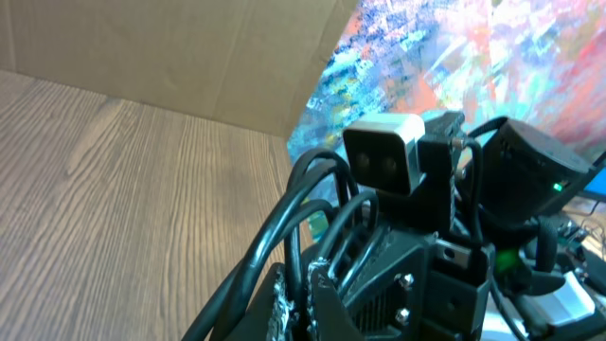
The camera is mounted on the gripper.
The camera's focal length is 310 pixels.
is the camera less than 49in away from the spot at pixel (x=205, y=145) Yes
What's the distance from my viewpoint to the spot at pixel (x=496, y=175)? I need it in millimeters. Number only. 209
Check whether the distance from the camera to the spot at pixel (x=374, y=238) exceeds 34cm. No
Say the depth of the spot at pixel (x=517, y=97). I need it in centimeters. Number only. 95.7
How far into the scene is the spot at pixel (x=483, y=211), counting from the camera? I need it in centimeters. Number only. 22.0
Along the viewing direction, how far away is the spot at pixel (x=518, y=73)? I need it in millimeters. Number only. 895
